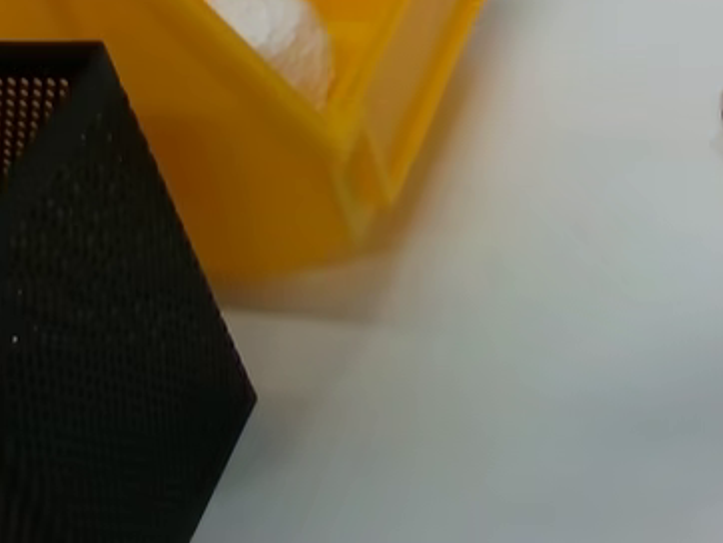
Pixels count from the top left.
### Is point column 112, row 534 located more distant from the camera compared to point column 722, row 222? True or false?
false

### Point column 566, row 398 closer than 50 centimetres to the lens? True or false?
true

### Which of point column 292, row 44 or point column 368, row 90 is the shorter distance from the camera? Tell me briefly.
The nearer one is point column 368, row 90.

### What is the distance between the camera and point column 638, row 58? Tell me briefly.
That's 36.3 centimetres.

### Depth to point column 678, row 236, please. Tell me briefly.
The depth is 31.0 centimetres.

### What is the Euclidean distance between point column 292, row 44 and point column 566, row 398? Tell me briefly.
Looks like 12.5 centimetres.

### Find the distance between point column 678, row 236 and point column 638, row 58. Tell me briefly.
About 7.5 centimetres.

